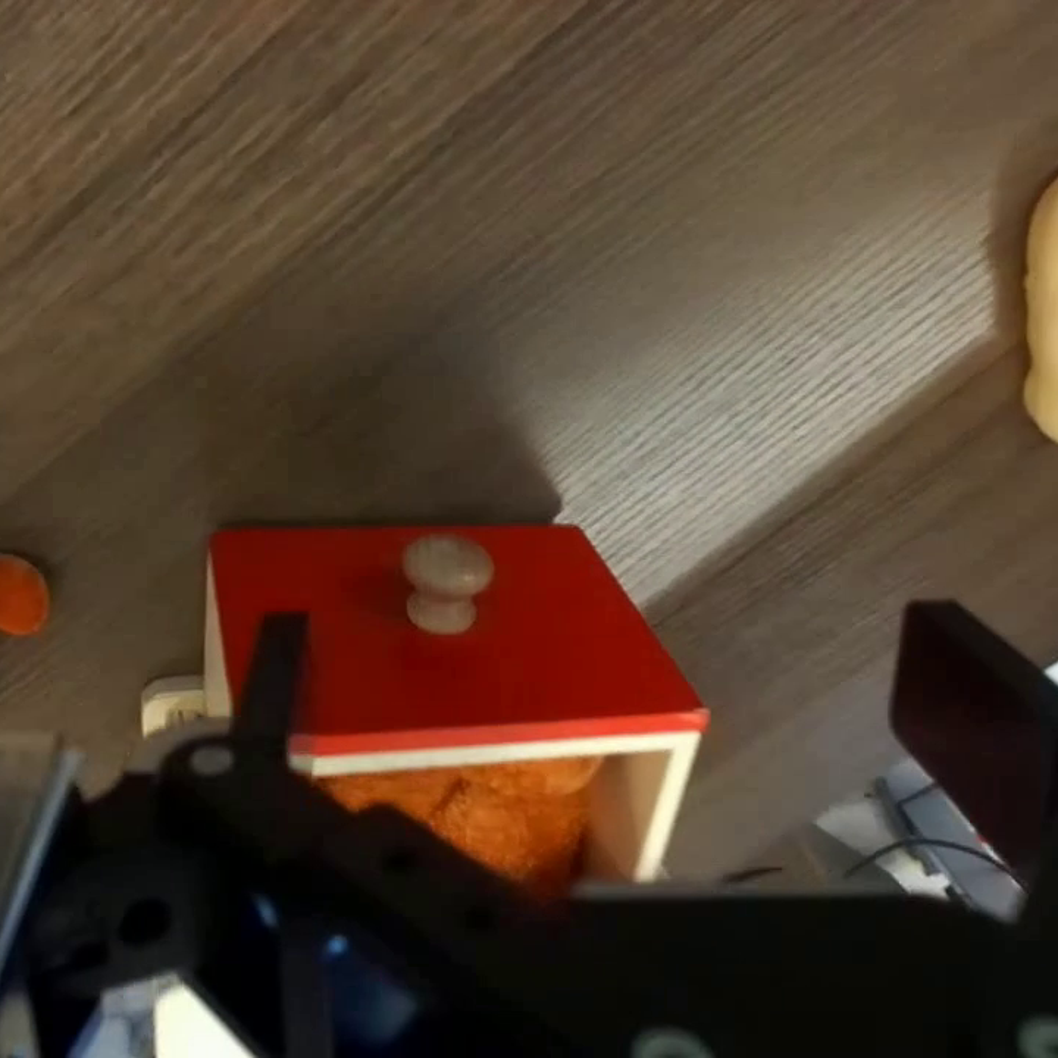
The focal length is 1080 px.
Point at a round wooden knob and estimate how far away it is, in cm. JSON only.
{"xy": [445, 560], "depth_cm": 28.2}
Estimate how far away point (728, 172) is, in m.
0.288
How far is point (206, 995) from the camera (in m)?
0.110
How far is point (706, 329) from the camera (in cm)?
31.4
